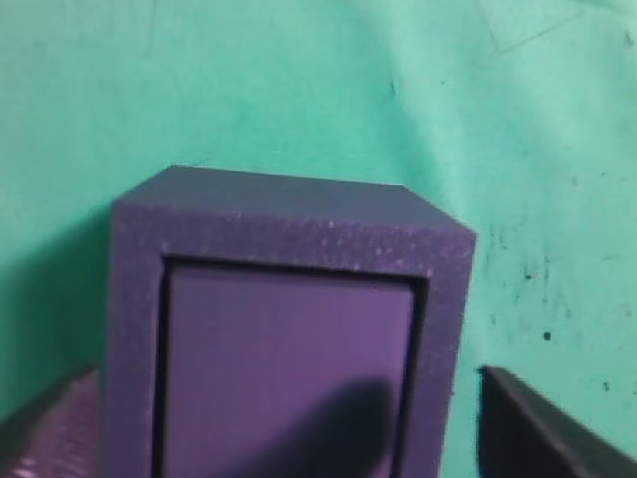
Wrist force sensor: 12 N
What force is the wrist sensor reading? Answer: 12 N
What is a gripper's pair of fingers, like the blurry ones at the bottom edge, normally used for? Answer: They are used to grasp and hold objects.
Guess how far the cube block at (273, 329) is from the lens. Give it in m. Leave out the unit. Answer: 0.144
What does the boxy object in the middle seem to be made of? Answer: Probably plastic
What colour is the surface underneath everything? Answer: Green, slightly bluish
Report the depth value at the box at (287, 379). Give it in m. Leave out the unit. Answer: 0.146
